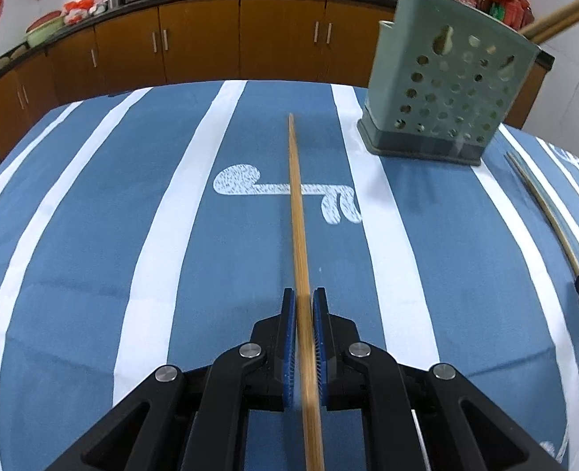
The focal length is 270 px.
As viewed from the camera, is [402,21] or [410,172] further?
[410,172]

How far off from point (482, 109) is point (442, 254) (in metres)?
0.138

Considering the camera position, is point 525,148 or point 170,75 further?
point 170,75

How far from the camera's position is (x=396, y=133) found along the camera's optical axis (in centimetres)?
19.9

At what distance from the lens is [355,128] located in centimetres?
23.9

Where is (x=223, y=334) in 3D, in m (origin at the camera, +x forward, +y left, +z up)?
(0.120, 0.031, -0.046)

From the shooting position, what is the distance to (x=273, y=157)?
20.2 centimetres

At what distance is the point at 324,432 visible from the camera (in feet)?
0.306

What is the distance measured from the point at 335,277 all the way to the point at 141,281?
0.106m

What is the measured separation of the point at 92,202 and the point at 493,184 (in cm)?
35.0

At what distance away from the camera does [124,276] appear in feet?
0.436

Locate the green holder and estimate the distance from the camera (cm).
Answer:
(442, 87), 16.0 cm

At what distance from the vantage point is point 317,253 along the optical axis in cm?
15.1

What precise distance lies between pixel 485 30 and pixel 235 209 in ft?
0.715

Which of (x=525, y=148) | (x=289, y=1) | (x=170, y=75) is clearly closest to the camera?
(x=525, y=148)

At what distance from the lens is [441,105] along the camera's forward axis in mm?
173

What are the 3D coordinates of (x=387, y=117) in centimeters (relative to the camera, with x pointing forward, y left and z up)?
(18.7, -7.5, 9.1)

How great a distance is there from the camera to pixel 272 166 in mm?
195
